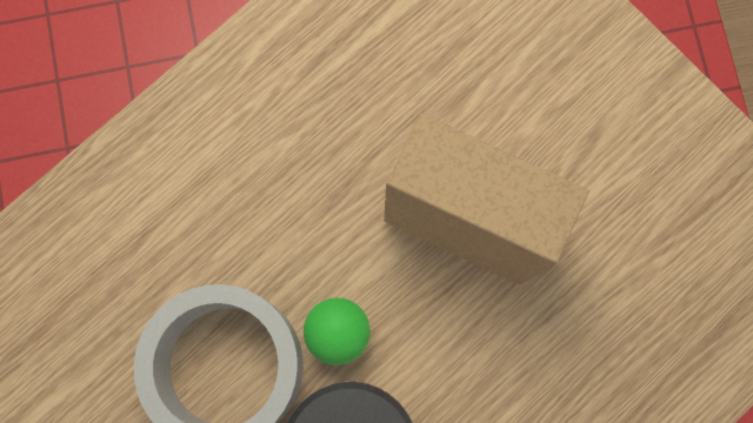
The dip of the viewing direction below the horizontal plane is 80 degrees.
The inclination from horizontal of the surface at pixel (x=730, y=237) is 0 degrees.
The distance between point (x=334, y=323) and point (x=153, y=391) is 116 millimeters.
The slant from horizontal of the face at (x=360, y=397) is 0 degrees.
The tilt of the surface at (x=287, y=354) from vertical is 90 degrees.
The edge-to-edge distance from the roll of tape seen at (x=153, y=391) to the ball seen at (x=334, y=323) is 5 millimeters.
